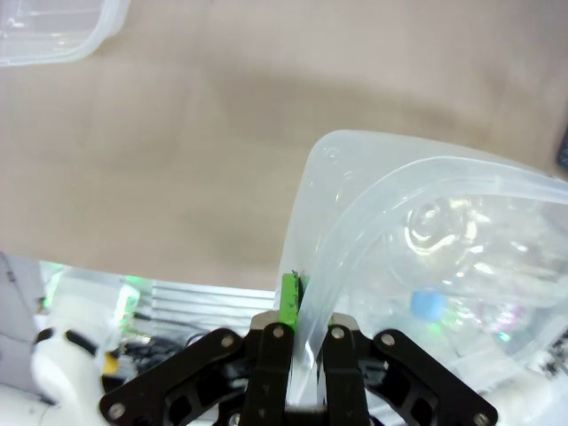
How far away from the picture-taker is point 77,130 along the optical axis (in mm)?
287

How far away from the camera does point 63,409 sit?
0.920 feet

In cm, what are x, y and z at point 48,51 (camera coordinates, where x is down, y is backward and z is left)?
(-17.3, -23.7, 24.6)

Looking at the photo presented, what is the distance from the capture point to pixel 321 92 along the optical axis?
31.8cm

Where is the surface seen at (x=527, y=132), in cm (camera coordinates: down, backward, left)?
(-13.1, -38.4, -37.5)

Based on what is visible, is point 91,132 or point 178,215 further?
point 178,215

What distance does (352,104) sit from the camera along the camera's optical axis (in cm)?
32.9

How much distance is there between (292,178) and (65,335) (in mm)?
389

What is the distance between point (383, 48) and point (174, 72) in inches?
8.63

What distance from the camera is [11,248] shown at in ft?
1.095

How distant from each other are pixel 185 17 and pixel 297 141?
17.6 cm

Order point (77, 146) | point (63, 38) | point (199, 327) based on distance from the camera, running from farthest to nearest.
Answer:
1. point (199, 327)
2. point (77, 146)
3. point (63, 38)

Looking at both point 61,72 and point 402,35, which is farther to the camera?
point 402,35

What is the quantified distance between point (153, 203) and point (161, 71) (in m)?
0.147

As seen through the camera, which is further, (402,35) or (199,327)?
(199,327)

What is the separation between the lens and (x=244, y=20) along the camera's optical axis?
0.882 ft

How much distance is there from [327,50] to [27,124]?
13.44 inches

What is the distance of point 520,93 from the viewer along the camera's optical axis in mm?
350

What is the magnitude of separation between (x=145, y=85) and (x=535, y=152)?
1.849ft

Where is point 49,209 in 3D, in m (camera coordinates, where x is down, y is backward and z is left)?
(-0.010, -0.321, 0.289)

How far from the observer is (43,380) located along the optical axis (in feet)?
1.035

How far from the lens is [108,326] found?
1.500 ft

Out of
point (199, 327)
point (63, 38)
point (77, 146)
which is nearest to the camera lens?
point (63, 38)
